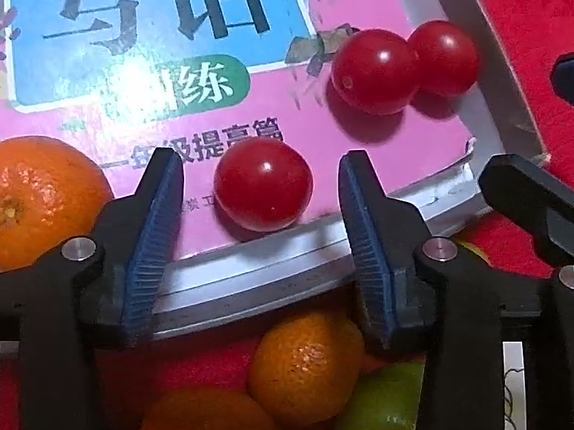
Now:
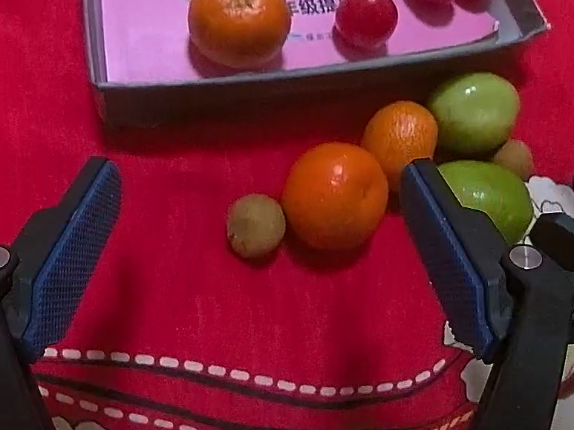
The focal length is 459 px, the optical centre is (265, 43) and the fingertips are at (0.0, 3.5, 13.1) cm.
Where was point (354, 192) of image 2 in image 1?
out of view
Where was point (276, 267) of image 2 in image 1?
out of view
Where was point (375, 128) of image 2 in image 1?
[266, 364]
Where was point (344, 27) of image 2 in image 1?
[229, 201]
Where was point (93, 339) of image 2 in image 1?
out of view
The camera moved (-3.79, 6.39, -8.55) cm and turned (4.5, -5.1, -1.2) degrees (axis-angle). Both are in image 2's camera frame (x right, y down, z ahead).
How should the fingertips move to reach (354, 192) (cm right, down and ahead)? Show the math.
Match in image 1: out of view, so can't triangulate
Estimated depth ≈ 15.7 cm
Right of the camera ≈ 3.2 cm
Down from the camera ≈ 5.3 cm
Offset = (right, down, depth) − fingertips = (3.2, 5.3, 15.7) − (0.0, 3.5, 13.1) = (3.2, 1.8, 2.6) cm
Would closing now pinch that exact spot? no
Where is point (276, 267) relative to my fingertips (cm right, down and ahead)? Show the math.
Match in image 1: out of view, so can't triangulate
Estimated depth ≈ 16.3 cm
Right of the camera ≈ 0.4 cm
Down from the camera ≈ 8.7 cm
Offset = (right, down, depth) − fingertips = (0.4, 8.7, 16.3) − (0.0, 3.5, 13.1) = (0.4, 5.2, 3.2) cm
Would closing now pinch that exact spot? no
